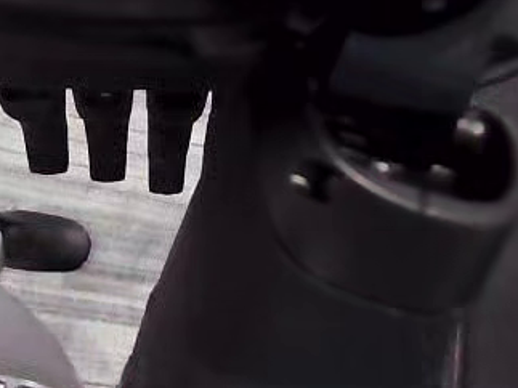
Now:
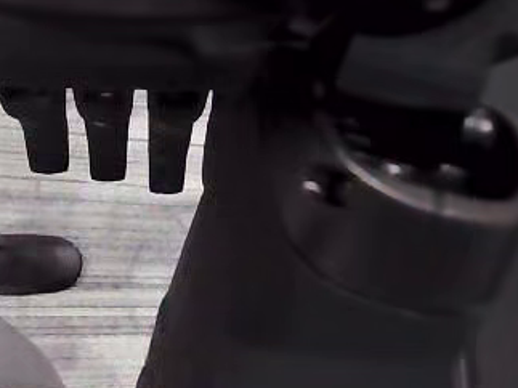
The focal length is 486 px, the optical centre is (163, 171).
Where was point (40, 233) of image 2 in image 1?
moved
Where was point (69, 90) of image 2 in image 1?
on the gripper
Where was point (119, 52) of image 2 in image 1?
on the gripper
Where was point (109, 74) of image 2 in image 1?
on the gripper
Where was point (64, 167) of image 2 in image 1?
on the gripper
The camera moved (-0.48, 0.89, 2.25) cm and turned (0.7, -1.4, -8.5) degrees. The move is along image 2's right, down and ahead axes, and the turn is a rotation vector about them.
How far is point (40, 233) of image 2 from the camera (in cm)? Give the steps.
Match in image 1: it moved, so can't triangulate
Depth ≈ 5.8 cm
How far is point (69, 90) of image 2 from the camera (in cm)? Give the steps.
Match in image 1: it moves with the camera, so can't triangulate
Depth ≈ 6.1 cm
